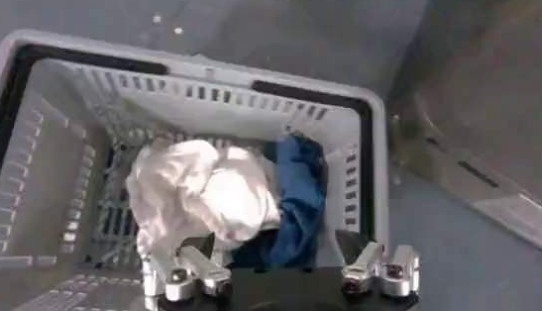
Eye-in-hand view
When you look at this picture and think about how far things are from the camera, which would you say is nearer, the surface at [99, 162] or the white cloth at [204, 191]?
the white cloth at [204, 191]
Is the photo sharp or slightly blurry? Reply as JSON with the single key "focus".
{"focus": "slightly blurry"}
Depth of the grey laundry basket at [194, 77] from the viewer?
386 mm
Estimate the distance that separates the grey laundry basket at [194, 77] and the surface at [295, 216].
217 mm
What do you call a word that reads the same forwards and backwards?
A palindrome
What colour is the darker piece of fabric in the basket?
The darker piece of fabric is blue.
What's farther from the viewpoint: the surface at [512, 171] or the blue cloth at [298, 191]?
the surface at [512, 171]
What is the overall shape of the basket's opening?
Rectangular with rounded corners
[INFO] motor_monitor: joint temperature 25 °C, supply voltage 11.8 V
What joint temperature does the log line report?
25 °C
